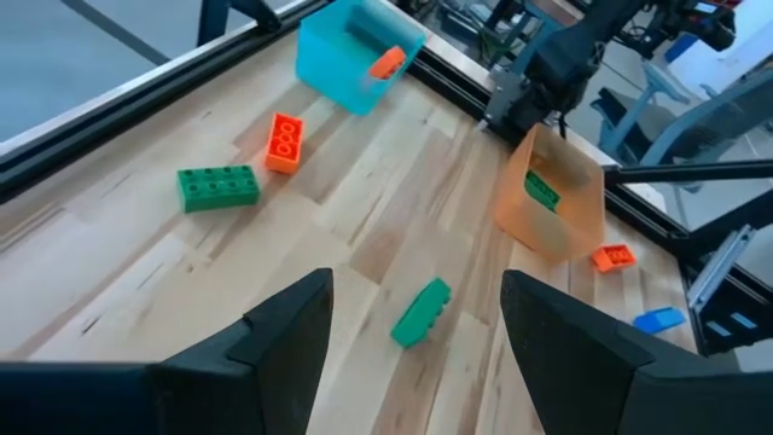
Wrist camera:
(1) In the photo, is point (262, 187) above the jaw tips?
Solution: Yes.
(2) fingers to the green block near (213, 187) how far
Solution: 290 millimeters, roughly.
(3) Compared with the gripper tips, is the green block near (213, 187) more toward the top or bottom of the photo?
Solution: The green block near (213, 187) is closer to the top edge than the gripper tips.
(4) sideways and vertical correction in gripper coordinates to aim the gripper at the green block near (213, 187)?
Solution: Move the gripper 166 millimeters to the left and 34 millimeters down.
